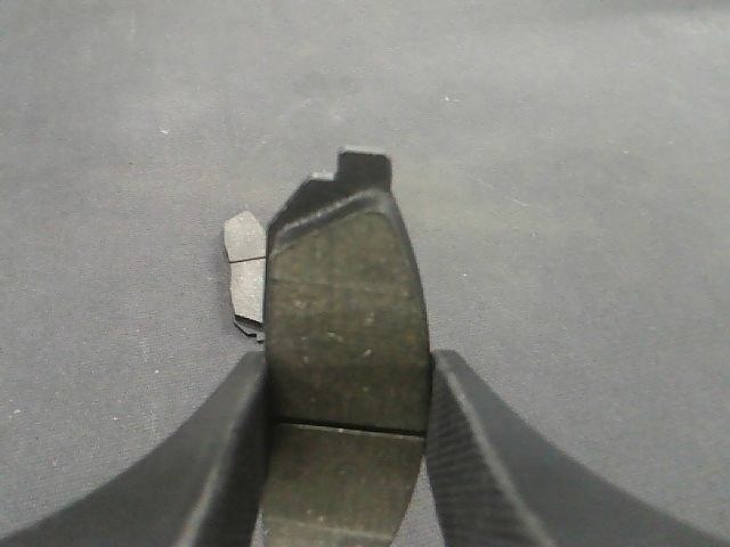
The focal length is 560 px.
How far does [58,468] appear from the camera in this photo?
1.046 ft

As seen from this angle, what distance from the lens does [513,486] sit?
0.238 ft

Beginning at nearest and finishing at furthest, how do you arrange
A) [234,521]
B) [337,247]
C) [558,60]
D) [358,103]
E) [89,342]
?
[234,521] → [337,247] → [89,342] → [358,103] → [558,60]

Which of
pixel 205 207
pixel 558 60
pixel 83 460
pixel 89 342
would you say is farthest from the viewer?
pixel 558 60

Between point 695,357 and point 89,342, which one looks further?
point 695,357

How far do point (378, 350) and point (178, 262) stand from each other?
0.322 metres

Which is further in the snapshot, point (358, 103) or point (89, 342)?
point (358, 103)

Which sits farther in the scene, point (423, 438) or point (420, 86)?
point (420, 86)

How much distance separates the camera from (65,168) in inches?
18.21

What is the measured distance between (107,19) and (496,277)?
1.618 feet

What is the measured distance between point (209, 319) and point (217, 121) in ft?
0.702

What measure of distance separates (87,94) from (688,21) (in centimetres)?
73.5

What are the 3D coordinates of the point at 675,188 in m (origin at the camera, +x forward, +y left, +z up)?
(0.518, -0.298, 0.056)

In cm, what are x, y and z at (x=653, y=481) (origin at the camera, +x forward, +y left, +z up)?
(34.7, -18.6, -14.2)

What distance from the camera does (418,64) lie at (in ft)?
2.005

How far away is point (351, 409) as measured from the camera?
121mm

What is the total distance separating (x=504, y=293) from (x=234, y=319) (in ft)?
0.654

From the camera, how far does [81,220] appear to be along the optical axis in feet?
1.407

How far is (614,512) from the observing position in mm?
68

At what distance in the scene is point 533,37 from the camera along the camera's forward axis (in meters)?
0.674

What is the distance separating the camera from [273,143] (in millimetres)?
506

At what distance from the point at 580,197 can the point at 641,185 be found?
0.067 m

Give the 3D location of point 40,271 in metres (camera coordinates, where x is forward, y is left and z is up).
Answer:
(0.397, 0.216, -0.016)
